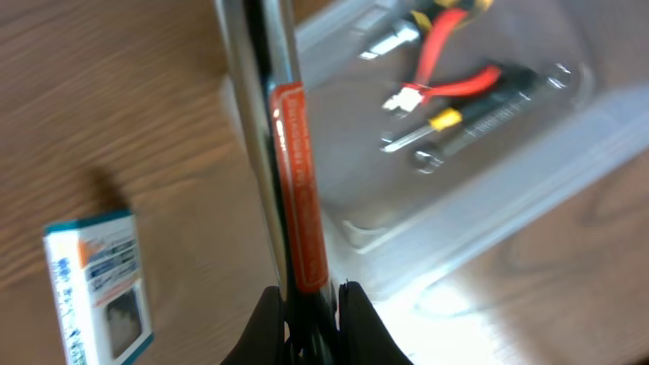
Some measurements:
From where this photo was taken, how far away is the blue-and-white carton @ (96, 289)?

Looks like 24.8 cm.

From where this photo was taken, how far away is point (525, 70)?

Looks like 31.1 cm.

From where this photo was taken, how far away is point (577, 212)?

Looks like 32.0 cm.

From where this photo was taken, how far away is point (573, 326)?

Looks like 32.6 cm.

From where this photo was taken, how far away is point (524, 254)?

Looks like 32.1 cm.

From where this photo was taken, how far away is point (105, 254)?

Looks like 26.5 cm.

